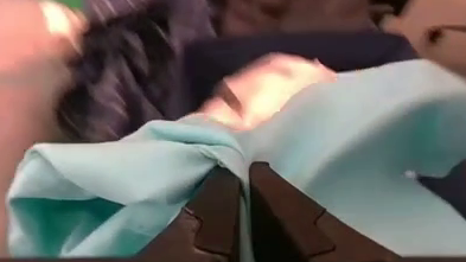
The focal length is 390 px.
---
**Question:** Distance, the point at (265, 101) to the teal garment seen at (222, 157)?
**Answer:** approx 32.0 centimeters

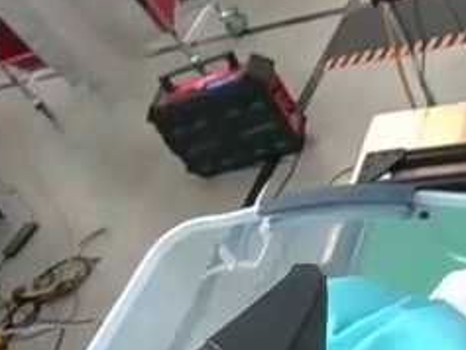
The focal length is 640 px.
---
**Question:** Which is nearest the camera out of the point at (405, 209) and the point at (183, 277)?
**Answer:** The point at (405, 209) is in front.

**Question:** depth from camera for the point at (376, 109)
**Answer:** I'd say 254.0 centimeters.

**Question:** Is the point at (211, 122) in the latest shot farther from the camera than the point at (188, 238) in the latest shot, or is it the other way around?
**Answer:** Probably the point at (211, 122) in the latest shot.

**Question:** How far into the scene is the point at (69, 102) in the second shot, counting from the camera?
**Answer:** The depth is 415.5 centimeters.

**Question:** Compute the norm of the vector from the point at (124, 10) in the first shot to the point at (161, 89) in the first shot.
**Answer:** About 11.9 centimeters.

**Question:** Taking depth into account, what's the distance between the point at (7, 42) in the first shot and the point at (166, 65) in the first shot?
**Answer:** Approximately 19.5 centimeters.

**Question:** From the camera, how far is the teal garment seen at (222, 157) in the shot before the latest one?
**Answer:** Around 10.4 centimeters.

